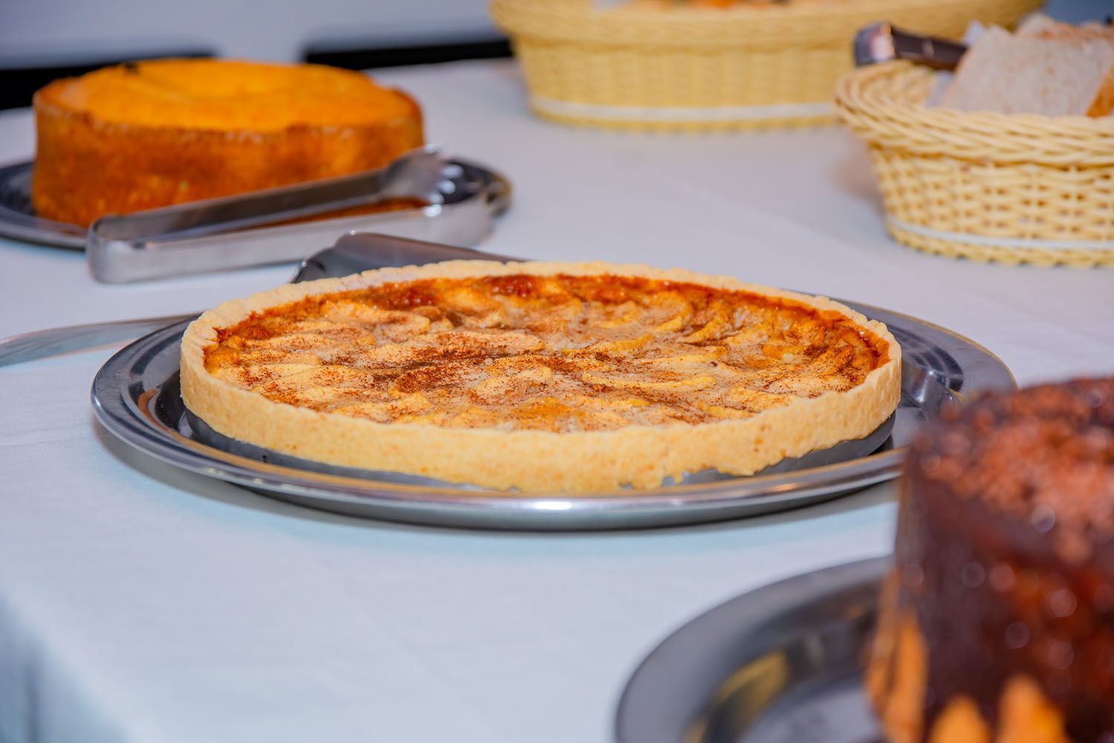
Operator: How much does the round sponge cake seen at 205,133 measure along its longest side?
Robot: about 21.7 centimeters
Operator: Tell me how far it is between the round sponge cake seen at 205,133 and the silver serving tongs seen at 290,243.
Robot: about 9.5 centimeters
Operator: Along its longest axis, how long is the stainless steel platter seen at 440,502?
Robot: about 32.5 centimeters
